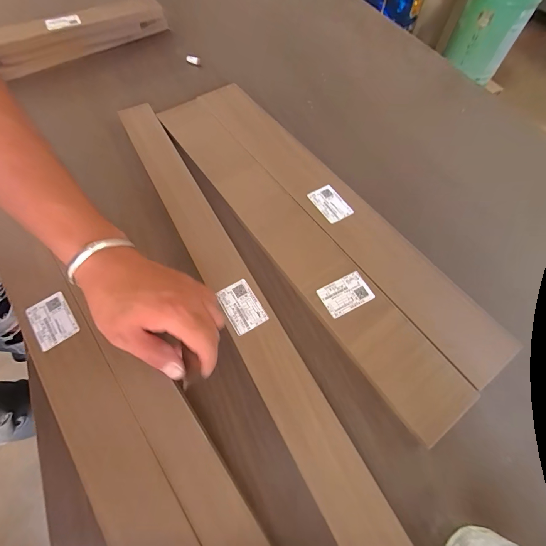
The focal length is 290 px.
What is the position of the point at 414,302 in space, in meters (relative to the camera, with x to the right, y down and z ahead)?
(0.167, 0.035, 0.343)

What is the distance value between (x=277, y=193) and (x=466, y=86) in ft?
1.504

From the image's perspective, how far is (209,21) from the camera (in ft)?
2.860

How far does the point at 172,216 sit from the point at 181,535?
339mm

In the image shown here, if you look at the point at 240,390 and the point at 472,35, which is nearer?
the point at 240,390

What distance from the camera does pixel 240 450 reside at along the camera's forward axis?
293 mm

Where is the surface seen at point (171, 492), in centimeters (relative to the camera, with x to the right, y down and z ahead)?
(-9.0, 19.3, 25.6)

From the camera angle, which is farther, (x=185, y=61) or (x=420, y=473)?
(x=185, y=61)

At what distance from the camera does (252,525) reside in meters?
0.248

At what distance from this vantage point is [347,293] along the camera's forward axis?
35.1cm

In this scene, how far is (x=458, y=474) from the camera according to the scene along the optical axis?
0.283 meters

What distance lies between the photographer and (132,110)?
0.488 meters

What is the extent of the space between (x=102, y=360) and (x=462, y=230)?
0.664 m

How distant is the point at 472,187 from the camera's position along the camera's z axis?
1.823 ft

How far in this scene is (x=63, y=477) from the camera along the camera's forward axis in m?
0.271

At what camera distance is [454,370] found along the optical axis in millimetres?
313

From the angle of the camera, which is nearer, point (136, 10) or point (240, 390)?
point (240, 390)

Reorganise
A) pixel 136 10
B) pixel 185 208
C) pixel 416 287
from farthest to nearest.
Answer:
pixel 136 10
pixel 185 208
pixel 416 287

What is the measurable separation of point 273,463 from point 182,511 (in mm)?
89

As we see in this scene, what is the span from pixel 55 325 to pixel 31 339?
2.7 centimetres

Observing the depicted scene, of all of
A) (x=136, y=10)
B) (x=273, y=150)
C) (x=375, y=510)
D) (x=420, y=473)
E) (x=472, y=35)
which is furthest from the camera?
(x=472, y=35)

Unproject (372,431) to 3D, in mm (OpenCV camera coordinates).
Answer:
(102, 163, 298)

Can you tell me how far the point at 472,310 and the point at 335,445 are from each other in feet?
0.697
